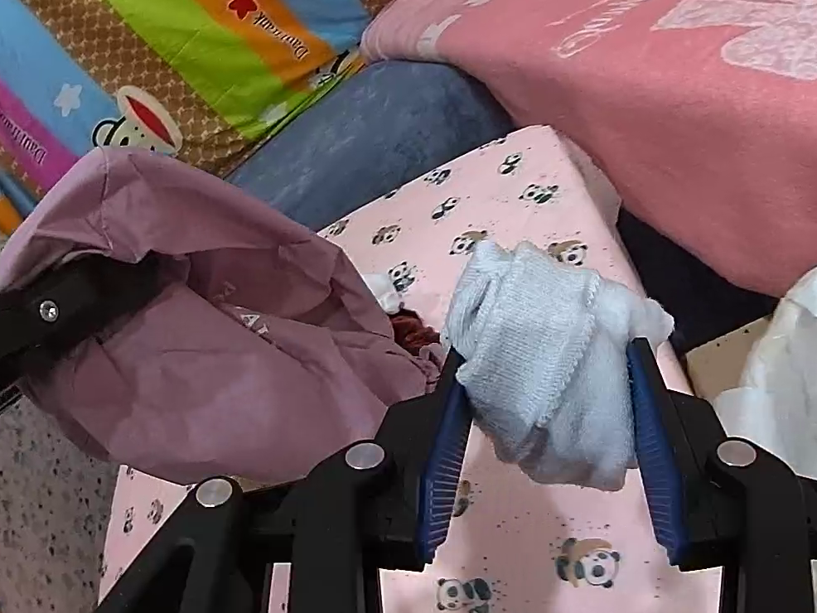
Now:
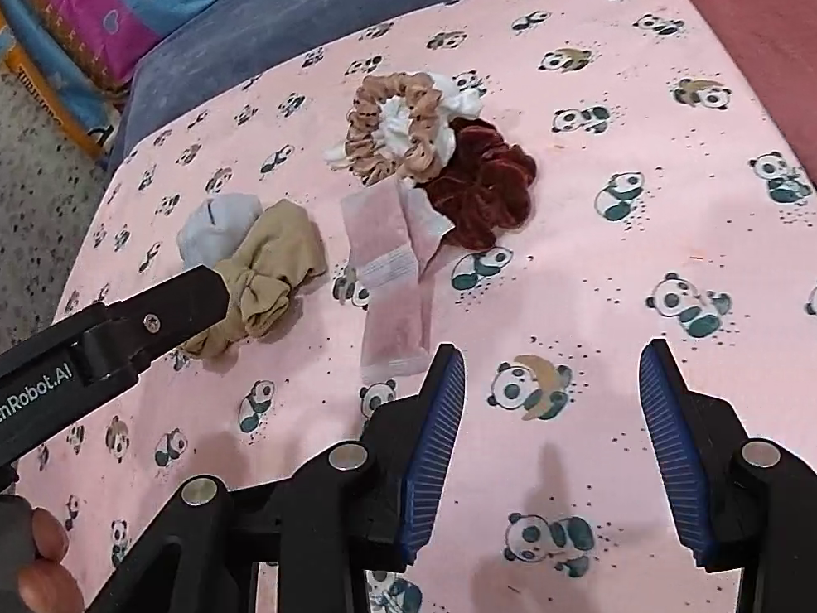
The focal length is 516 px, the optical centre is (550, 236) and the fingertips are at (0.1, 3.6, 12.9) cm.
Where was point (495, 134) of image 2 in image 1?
[415, 319]
